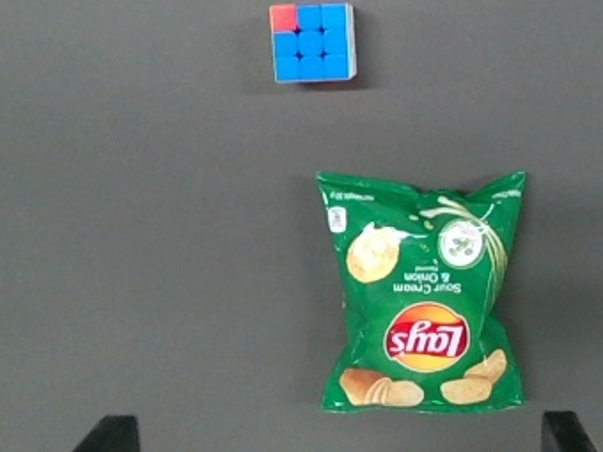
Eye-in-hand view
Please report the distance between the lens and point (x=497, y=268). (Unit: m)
Roughly 0.526 metres.
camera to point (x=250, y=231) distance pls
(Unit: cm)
Roughly 59.0 centimetres.
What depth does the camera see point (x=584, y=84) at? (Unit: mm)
Roughly 518 millimetres.
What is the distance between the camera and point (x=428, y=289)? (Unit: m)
Roughly 0.529 metres.
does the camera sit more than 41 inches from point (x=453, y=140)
No.
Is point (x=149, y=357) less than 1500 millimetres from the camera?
Yes.
